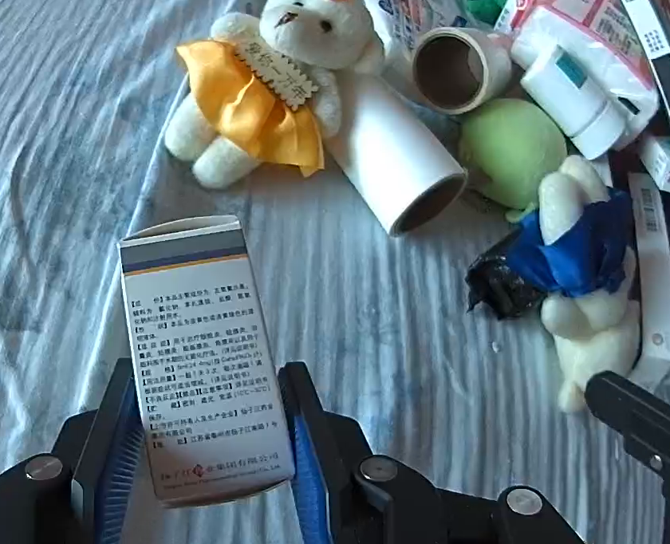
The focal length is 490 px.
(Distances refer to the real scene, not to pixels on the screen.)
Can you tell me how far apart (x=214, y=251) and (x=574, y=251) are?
0.140 m

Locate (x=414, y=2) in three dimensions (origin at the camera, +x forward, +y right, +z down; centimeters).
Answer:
(29.2, 6.2, -17.5)

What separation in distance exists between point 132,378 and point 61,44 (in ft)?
0.809

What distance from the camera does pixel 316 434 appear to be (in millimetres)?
95

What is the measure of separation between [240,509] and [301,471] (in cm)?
8.2

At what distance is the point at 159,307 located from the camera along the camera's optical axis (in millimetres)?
101

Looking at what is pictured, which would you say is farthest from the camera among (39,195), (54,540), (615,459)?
(615,459)

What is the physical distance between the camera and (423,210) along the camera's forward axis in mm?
238

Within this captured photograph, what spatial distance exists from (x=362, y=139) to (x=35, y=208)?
15.0cm

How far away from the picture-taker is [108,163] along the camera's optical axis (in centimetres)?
21.1

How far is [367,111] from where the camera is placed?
0.709 ft

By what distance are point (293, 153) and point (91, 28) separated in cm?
17.4

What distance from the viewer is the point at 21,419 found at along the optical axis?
146 millimetres

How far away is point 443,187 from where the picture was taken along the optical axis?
229 mm

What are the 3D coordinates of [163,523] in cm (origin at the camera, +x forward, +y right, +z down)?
(14.8, -5.5, 8.8)

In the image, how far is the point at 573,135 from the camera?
0.243 metres

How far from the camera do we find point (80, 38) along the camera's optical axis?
0.249 m

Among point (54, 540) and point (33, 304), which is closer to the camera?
point (54, 540)

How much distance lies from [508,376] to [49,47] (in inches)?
12.29

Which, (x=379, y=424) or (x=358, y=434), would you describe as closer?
(x=358, y=434)

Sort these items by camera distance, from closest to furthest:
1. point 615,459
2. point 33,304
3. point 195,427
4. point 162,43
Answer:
point 195,427, point 33,304, point 615,459, point 162,43

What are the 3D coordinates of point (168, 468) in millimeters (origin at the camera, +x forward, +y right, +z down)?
(91, -32, 41)

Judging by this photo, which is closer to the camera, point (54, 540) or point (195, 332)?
point (54, 540)
